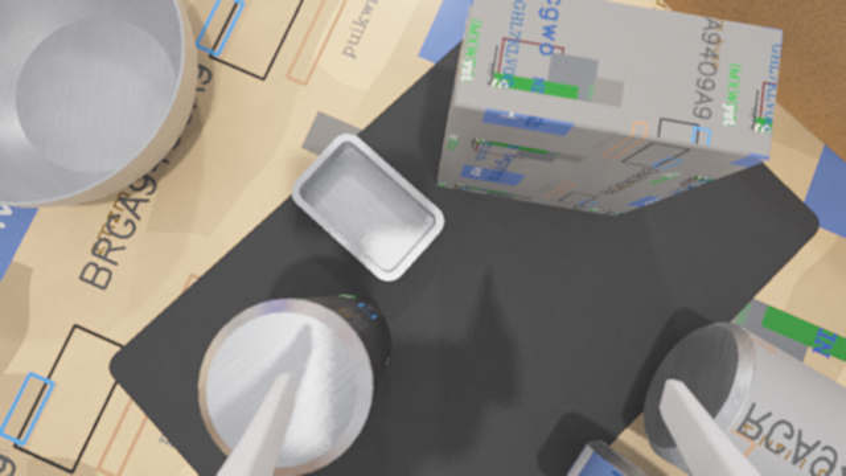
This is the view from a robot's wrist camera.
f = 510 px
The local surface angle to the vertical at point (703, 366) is 0 deg.
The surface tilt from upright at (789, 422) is 83 deg.
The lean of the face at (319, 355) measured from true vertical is 90 deg.
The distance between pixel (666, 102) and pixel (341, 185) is 17.7 cm.
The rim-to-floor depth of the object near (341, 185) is 1.5 cm.
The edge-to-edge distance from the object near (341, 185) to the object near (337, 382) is 1.5 cm.
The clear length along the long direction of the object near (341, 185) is 6.8 cm.
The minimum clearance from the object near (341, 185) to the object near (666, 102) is 1.2 cm.
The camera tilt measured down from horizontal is 84 deg.
